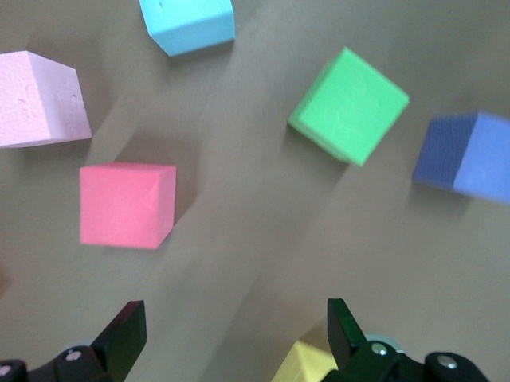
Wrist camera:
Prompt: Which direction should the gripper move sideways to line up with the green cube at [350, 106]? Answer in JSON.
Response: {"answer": "right"}

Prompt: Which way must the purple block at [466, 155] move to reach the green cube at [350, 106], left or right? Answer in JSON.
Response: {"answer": "left"}

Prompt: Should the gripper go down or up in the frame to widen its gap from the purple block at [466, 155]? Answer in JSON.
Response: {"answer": "down"}

